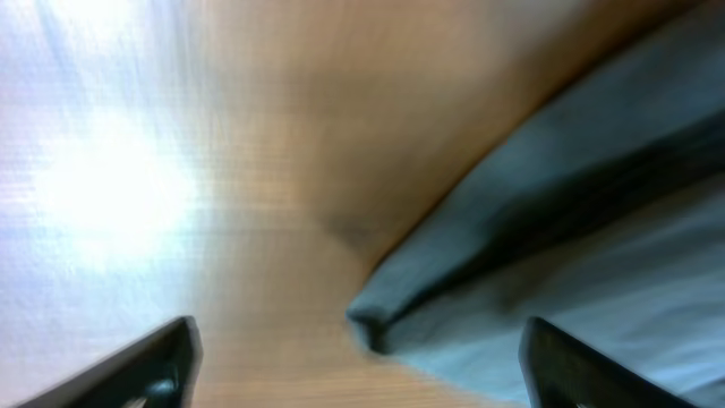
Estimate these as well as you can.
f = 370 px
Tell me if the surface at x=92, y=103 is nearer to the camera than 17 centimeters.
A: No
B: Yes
B: Yes
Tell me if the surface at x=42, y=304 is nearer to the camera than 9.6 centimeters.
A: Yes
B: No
B: No
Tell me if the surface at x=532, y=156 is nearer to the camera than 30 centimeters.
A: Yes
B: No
A: Yes
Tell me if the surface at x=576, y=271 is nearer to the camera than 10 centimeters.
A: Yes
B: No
B: No
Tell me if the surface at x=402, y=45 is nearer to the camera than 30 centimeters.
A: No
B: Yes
B: Yes
